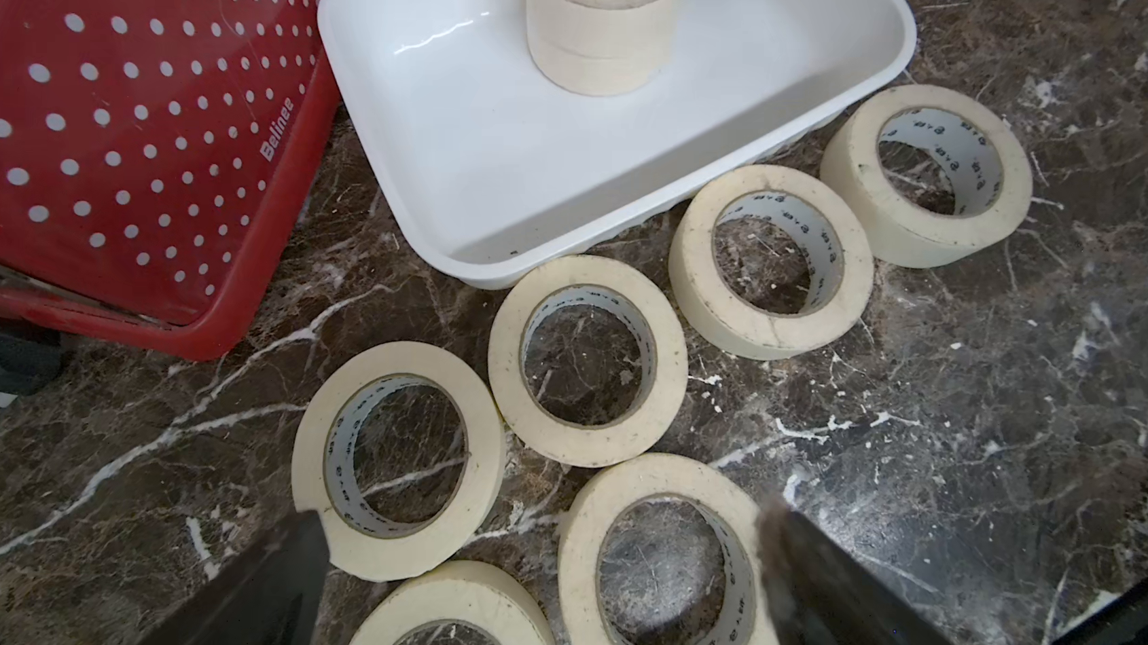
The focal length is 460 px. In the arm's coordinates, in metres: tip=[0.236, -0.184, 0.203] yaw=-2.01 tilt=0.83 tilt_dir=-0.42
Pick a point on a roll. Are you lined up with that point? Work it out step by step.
Roll: at (929, 118)
Going straight down, the gripper lands at: (547, 484)
Error right in the image ≈ 0.271 m
Error up in the image ≈ 0.222 m
Image right, in the arm's axes = (cos(yaw), sin(yaw)) = (cos(-2.01), sin(-2.01)) = (-0.425, -0.905)
Image up, in the arm's axes = (-sin(yaw), cos(yaw)) = (0.905, -0.425)
Move = error right · image right + error up · image up = 0.271 · (-0.425, -0.905) + 0.222 · (0.905, -0.425) = (0.086, -0.340) m
Goal = tip + move = (0.236, -0.184) + (0.086, -0.340) = (0.322, -0.524) m
Distance to move = √(0.086² + (-0.340)²) = 0.351 m
Lined up (within 0.02 m)? 0.351 ≥ 0.02, so no
